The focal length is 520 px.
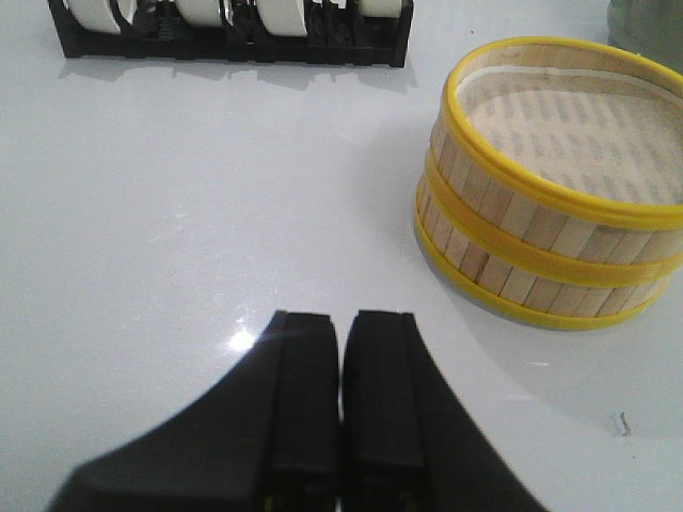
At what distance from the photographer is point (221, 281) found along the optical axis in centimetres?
40.9

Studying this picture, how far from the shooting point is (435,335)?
39.1 centimetres

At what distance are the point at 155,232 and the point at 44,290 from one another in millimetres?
91

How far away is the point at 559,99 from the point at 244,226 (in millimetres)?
290

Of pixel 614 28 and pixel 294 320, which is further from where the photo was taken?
pixel 614 28

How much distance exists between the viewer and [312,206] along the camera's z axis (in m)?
0.476

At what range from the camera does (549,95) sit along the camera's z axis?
451mm

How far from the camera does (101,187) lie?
0.469 metres

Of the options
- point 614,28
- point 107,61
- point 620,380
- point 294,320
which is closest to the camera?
point 294,320

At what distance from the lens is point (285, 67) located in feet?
2.088

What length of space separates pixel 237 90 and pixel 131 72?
0.403 ft

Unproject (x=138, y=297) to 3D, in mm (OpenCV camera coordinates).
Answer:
(-152, 48, 392)

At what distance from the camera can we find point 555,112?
43.6 centimetres

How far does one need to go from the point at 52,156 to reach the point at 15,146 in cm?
3.9

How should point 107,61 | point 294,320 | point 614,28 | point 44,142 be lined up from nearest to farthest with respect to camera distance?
point 294,320, point 44,142, point 107,61, point 614,28

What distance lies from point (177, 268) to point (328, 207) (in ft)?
0.467

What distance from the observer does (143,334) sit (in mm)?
372

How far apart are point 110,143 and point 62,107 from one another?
8.4cm

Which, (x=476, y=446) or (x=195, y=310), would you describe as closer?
(x=476, y=446)

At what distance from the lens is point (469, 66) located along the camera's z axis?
419 mm

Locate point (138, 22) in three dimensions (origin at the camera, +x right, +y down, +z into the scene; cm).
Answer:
(-24.0, -24.6, 62.0)

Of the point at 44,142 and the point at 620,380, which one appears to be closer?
the point at 620,380

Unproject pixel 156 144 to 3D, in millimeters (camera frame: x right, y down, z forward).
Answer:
(-183, -86, 517)
